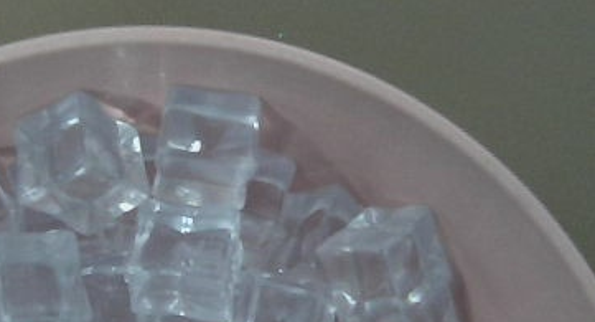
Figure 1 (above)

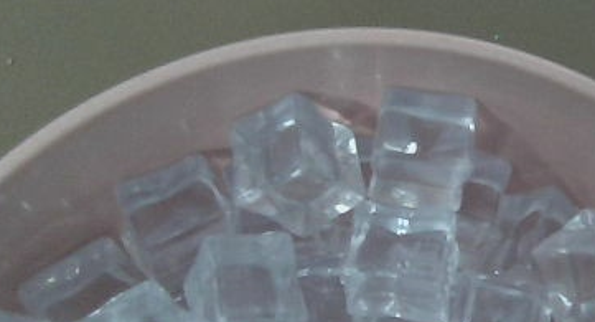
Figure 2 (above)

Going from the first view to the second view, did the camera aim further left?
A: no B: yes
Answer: B
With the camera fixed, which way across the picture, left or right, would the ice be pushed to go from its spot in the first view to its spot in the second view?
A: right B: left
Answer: A
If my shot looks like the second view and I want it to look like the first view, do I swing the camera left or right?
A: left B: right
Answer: B
